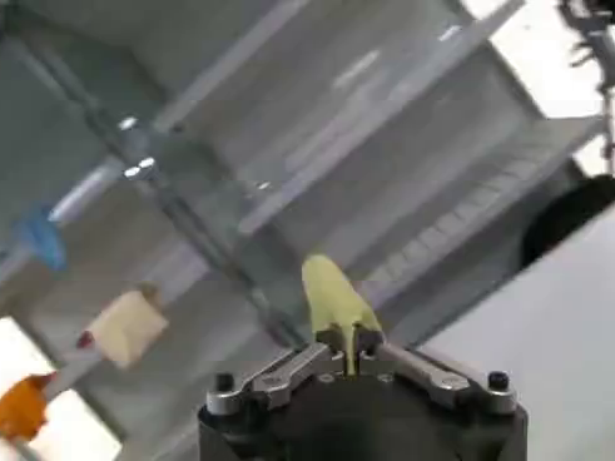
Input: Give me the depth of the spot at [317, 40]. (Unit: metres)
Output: around 1.308 m
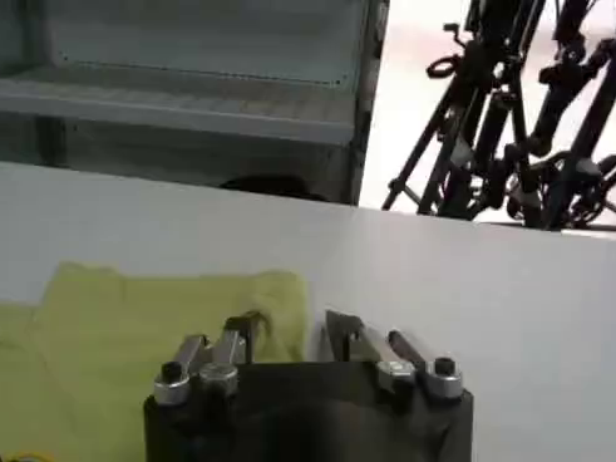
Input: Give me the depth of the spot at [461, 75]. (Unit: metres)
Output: around 0.902 m
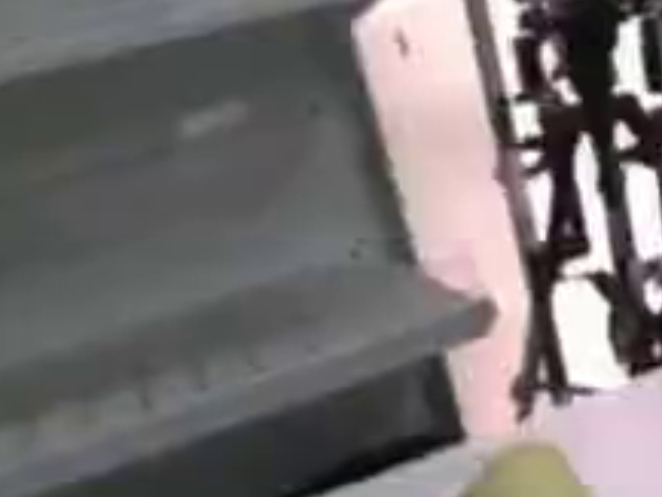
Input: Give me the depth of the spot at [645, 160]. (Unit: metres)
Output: around 1.146 m
